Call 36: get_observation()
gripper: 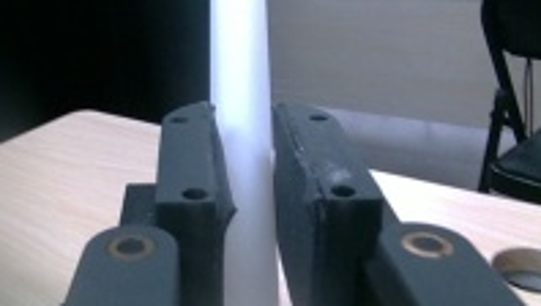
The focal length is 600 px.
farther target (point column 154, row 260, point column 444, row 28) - Point column 444, row 28
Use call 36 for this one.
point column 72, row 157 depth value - 0.620 metres
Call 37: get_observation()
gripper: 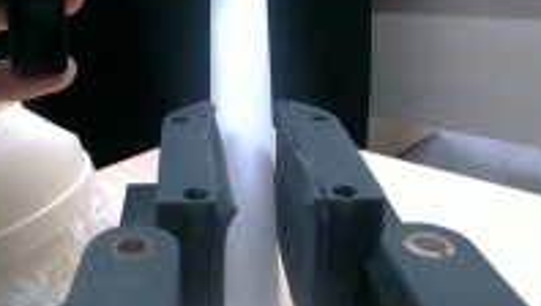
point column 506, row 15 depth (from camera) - 1.555 metres
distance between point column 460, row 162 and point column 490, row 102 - 0.262 metres
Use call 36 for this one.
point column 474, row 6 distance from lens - 1.443 metres
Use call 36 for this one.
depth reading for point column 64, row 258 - 0.448 metres
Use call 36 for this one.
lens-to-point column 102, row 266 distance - 0.066 metres
